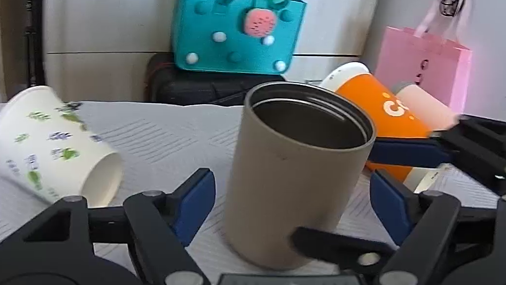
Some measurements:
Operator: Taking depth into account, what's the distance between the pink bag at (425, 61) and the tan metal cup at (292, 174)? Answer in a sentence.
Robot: They're about 89.7 centimeters apart.
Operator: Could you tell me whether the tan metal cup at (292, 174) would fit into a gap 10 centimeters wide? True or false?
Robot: true
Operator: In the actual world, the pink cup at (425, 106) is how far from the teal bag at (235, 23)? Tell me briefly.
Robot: ~51.3 centimeters
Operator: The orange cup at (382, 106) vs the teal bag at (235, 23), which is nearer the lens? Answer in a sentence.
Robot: I'd say the orange cup.
